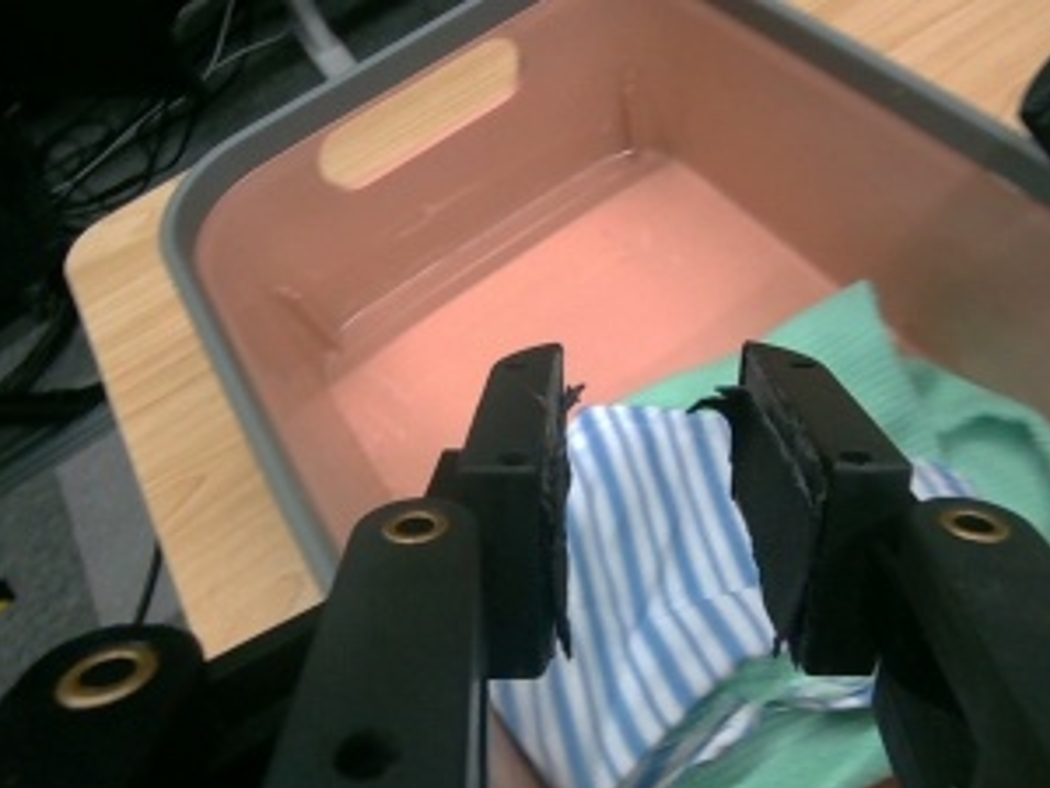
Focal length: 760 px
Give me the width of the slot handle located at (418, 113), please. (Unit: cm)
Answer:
Best guess: 2.1 centimeters.
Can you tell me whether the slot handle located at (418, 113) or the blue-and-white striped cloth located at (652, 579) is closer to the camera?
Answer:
It looks like the blue-and-white striped cloth is nearer.
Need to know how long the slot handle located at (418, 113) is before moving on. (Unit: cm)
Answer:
It's about 8.6 centimeters long.
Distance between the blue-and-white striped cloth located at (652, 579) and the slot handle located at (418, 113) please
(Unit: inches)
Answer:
Around 7.3 inches, point to point.
